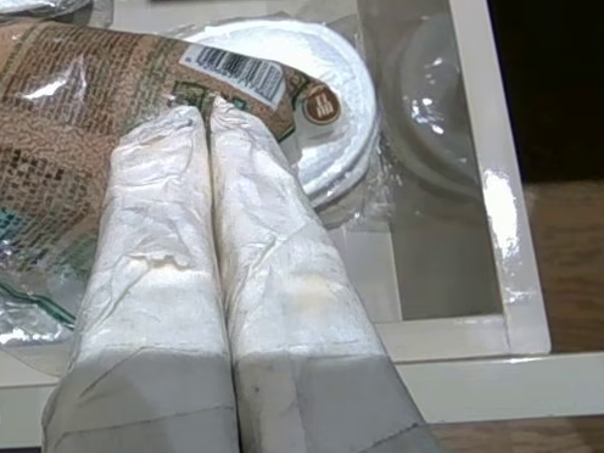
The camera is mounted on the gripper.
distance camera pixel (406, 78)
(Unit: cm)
approximately 39.7 cm
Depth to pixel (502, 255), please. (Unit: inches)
approximately 12.4 in
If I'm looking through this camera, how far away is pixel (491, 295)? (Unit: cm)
approximately 32.3 cm
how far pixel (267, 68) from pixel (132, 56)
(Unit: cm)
approximately 6.5 cm
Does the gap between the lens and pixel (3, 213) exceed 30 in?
no
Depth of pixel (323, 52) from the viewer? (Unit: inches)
approximately 16.8 in
